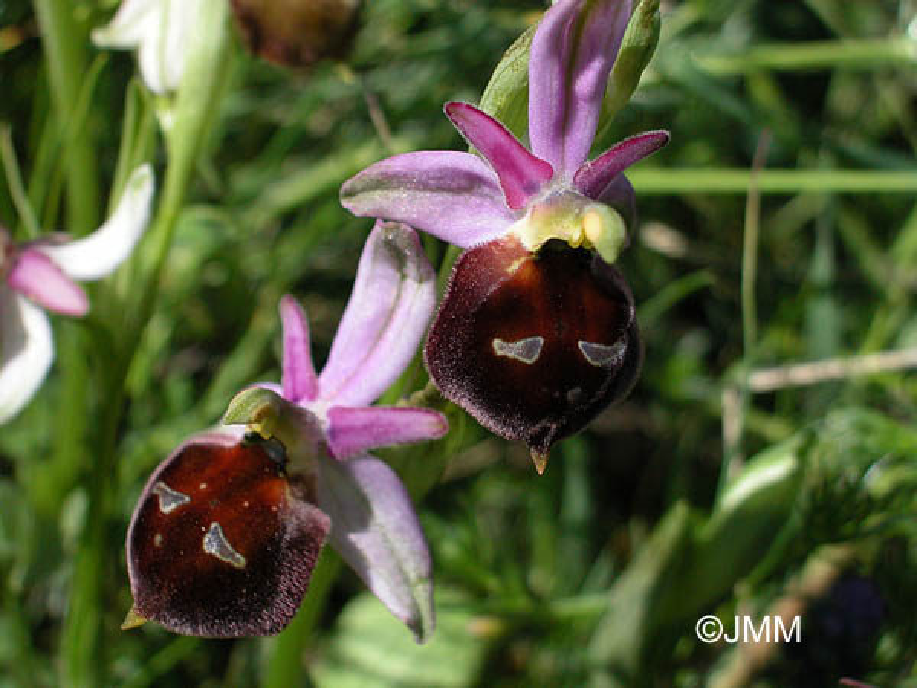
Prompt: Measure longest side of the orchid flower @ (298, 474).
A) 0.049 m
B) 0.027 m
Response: B) 0.027 m

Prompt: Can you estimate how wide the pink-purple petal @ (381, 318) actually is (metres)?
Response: 0.005 m.

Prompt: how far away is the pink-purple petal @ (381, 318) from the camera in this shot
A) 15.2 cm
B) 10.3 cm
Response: B) 10.3 cm

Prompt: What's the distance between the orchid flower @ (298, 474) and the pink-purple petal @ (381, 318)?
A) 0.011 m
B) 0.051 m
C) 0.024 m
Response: A) 0.011 m

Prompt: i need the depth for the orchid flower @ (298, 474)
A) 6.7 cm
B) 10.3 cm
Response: B) 10.3 cm

